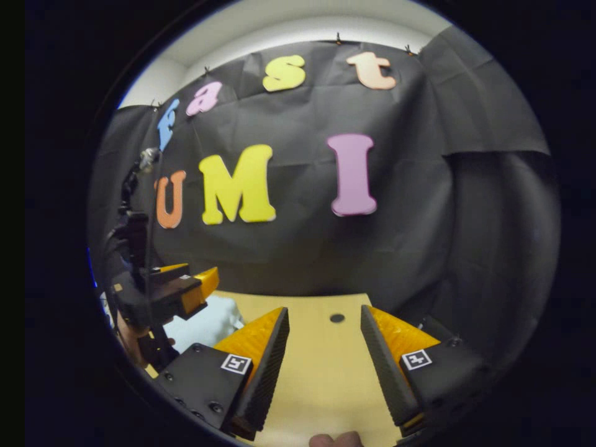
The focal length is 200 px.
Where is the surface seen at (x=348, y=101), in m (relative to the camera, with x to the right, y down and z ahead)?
(0.165, -0.516, 0.610)

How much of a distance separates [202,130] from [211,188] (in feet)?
0.967

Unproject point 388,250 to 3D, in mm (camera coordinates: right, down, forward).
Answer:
(328, 107, 686)

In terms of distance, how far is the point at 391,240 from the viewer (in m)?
0.681

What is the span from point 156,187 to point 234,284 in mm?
575

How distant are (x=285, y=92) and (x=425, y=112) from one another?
0.553 m

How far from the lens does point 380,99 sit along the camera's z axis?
1.929 feet

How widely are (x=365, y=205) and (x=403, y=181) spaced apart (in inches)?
6.85

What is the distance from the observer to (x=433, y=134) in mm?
592

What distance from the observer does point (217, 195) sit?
74.0 cm

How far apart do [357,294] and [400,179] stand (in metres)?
0.522

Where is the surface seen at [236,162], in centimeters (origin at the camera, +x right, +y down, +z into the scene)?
(-23.4, -26.3, 71.4)

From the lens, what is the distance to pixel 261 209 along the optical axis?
2.391 feet

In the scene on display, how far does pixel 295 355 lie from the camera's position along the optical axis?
0.463 metres

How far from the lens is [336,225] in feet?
2.277

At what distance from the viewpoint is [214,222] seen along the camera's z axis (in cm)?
75.8

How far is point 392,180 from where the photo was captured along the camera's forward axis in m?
0.647

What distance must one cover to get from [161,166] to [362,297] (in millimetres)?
1014
